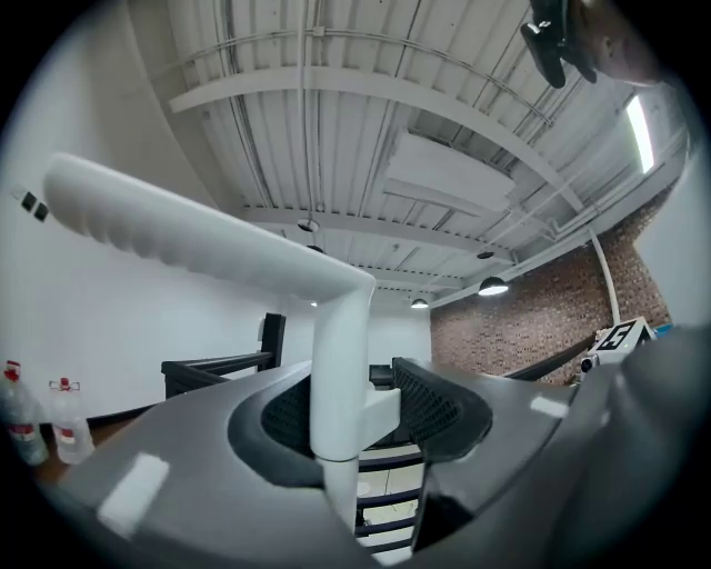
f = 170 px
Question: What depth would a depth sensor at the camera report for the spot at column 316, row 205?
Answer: About 7.9 feet.

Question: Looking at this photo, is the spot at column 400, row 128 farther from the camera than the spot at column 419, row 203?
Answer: No.

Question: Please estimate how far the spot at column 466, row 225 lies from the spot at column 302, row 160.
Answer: About 9.0 feet.

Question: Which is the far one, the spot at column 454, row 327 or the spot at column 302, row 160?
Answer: The spot at column 454, row 327.

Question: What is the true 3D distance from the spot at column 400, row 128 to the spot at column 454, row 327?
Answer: About 18.1 feet.

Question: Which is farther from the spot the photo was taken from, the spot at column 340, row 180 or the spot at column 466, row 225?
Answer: The spot at column 466, row 225.

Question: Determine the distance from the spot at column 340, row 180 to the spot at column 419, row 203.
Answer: About 3.9 feet.

